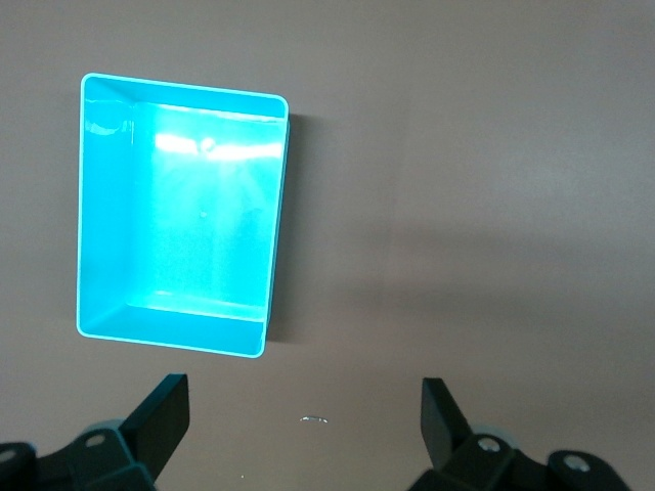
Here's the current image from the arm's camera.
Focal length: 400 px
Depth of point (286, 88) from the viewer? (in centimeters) 54.4 cm
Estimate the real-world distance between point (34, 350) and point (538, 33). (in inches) 34.3 in
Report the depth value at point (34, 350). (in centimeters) 61.3 cm
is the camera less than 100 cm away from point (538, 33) yes
